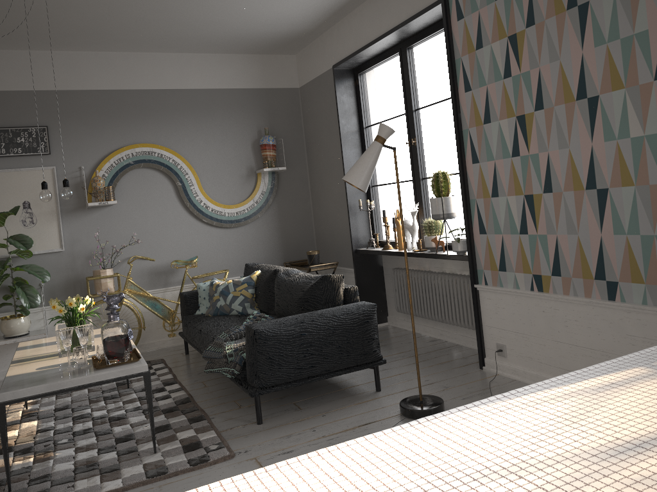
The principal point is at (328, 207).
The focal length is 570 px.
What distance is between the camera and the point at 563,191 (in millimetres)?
3223

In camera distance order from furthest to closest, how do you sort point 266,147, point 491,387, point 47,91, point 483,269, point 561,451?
point 266,147, point 47,91, point 483,269, point 491,387, point 561,451

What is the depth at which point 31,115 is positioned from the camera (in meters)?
5.31

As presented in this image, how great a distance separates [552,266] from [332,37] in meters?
3.30

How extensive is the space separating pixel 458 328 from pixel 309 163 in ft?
8.61

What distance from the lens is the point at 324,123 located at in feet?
19.6

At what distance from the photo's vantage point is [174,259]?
5808 millimetres

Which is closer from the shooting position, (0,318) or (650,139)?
(650,139)

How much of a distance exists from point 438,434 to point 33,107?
17.5 ft

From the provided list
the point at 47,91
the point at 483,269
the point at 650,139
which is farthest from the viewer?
the point at 47,91

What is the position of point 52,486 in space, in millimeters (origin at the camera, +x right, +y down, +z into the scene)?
(-1357, 1375, 2789)

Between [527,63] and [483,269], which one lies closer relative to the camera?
[527,63]

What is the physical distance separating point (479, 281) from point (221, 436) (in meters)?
1.98

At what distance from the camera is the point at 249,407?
3710 mm

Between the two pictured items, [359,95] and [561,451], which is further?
[359,95]

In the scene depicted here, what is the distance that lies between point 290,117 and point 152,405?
3.97 m

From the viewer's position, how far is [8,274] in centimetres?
497

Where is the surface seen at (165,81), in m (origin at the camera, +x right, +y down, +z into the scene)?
(-1.68, -1.30, 5.85)

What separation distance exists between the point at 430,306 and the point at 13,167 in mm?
3984

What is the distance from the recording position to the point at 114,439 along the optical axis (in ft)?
11.0

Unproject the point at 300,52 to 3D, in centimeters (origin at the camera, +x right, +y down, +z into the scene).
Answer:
(-31, -173, 634)

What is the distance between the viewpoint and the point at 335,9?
5089 mm

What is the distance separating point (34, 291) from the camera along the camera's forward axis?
4997 mm
